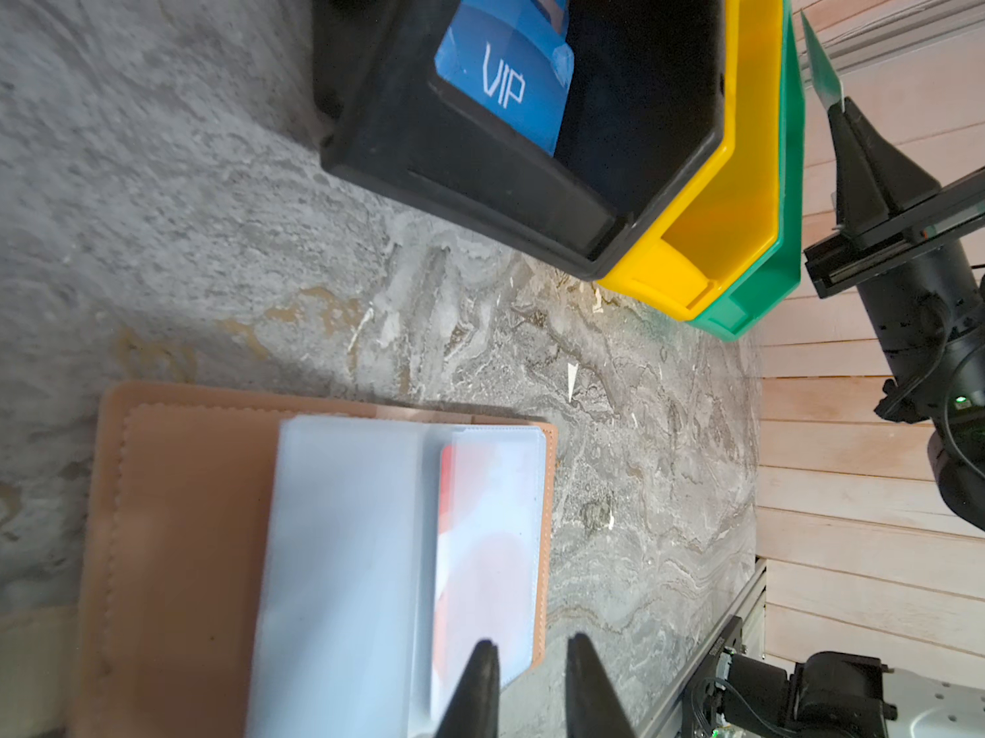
Q1. Looking down the gripper's axis, how far ahead of the tips is the card holder at (187, 549)?
A1. 1.0 centimetres more.

Q2. What's the vertical misalignment between the gripper heading and the blue VIP card at (501, 82), seen in the wrist cam?
A2. 11.2 centimetres up in the wrist view.

Q3. how much further does the gripper need to advance to be level with the blue VIP card at (501, 82)
A3. It's 11.9 centimetres.

